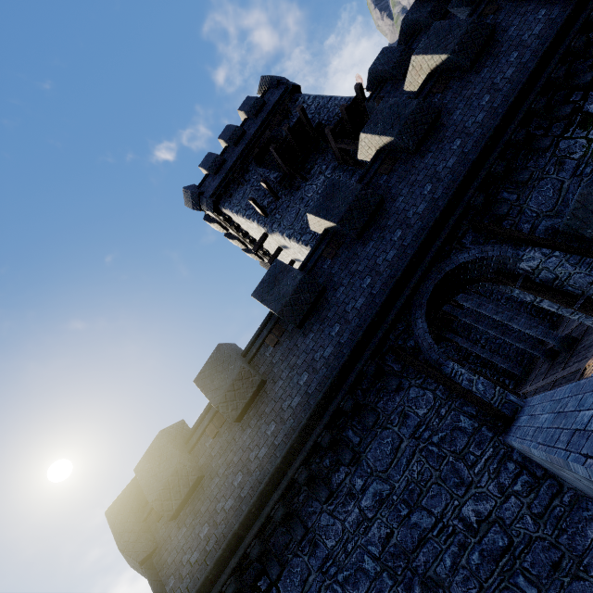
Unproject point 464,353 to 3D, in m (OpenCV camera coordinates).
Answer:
(12.68, 4.30, 22.36)

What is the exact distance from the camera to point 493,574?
17.2ft

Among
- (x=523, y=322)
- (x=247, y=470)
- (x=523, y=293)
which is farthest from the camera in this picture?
(x=523, y=322)

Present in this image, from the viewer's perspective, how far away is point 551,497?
5.25m

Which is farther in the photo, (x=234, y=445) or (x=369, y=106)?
(x=369, y=106)

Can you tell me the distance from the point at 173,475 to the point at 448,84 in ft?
44.5

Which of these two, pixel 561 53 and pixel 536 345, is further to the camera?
pixel 536 345

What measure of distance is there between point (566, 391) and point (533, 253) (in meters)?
4.20

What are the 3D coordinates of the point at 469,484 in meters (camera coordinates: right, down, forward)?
(3.39, 3.68, 5.82)

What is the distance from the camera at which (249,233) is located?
2239cm

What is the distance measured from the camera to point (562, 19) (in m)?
7.82

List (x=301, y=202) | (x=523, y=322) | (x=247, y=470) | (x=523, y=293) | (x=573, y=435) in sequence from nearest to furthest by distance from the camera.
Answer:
(x=573, y=435), (x=247, y=470), (x=523, y=293), (x=523, y=322), (x=301, y=202)

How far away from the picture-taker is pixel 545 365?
14469 mm

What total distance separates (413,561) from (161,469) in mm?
6357

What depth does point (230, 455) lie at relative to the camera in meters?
7.82

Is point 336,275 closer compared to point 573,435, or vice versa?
point 573,435

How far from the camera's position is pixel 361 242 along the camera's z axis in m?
8.29

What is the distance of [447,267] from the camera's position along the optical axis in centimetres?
738

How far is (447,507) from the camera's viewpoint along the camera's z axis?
584 cm

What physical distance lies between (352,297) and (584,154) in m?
6.32

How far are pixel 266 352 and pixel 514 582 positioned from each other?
659 cm

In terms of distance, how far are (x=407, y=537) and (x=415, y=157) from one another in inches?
365

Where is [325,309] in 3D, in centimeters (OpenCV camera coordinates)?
(79, 34, 806)
